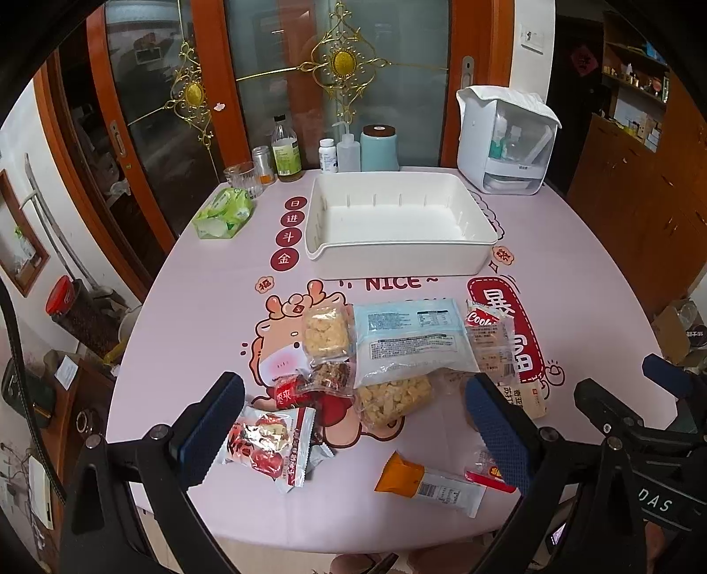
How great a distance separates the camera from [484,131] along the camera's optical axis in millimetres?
508

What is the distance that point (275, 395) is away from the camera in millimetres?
318

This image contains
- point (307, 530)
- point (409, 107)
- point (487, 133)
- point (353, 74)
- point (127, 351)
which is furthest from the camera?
point (409, 107)

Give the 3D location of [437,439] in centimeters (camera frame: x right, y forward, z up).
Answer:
(10.5, 29.0, -17.0)

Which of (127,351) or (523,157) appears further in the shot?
(523,157)

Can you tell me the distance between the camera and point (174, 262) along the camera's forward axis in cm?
51.8

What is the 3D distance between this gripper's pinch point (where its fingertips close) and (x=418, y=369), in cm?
18.6

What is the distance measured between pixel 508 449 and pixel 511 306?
0.410 meters

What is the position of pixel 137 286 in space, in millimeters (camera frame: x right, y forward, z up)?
(-1091, 1074, 65)

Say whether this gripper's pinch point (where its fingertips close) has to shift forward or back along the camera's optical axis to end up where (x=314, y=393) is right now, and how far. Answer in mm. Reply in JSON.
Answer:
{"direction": "forward", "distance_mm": 185}

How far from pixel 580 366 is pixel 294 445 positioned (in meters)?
0.449

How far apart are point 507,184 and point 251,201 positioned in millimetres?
675

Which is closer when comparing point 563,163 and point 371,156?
point 371,156

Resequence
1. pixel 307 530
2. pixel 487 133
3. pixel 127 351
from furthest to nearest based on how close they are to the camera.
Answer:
1. pixel 487 133
2. pixel 127 351
3. pixel 307 530

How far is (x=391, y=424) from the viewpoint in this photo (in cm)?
30.6

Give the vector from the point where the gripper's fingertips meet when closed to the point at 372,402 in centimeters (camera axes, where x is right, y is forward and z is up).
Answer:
(2.4, 17.0, -8.4)

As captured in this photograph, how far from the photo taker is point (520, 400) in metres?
0.294

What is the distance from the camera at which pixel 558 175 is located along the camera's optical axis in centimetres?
213.6

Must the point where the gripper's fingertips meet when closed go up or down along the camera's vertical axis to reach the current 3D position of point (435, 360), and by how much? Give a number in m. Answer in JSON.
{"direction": "down", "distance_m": 0.034}

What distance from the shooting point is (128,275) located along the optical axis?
39.51 inches

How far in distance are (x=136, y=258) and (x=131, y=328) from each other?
15.03 inches

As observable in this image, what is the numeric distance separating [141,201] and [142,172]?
5.08 inches

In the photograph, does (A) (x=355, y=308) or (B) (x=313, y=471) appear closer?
(B) (x=313, y=471)

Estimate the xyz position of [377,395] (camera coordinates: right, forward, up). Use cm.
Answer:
(3.1, 30.5, -11.3)

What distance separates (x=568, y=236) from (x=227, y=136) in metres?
0.988

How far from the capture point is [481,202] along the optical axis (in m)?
0.609

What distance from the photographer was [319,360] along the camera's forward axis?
0.342m
